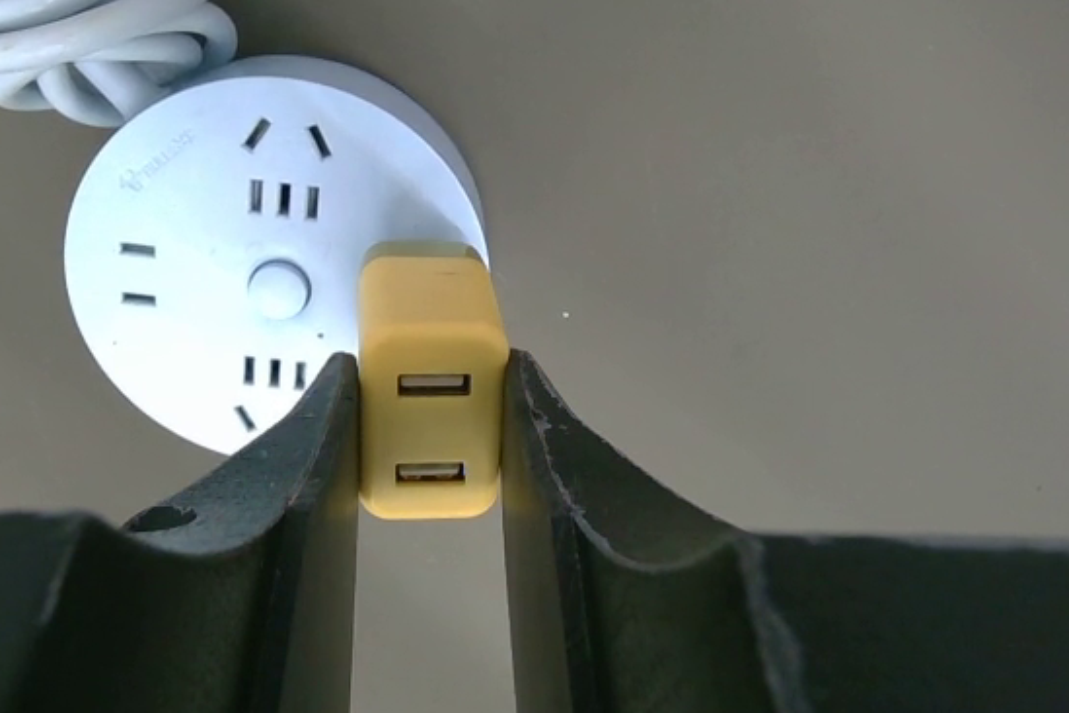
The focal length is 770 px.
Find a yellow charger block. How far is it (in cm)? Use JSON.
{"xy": [433, 353], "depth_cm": 12.7}
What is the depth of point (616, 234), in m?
0.20
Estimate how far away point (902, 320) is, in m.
0.21
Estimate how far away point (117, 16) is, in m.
0.14
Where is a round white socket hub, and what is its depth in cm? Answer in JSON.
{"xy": [230, 213], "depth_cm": 17.1}
